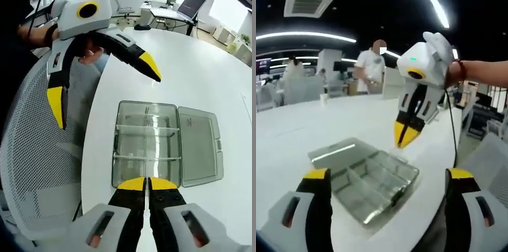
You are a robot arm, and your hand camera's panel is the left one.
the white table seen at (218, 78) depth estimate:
0.300 m
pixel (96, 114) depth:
0.261 m
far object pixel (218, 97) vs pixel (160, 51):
pixel (160, 51)
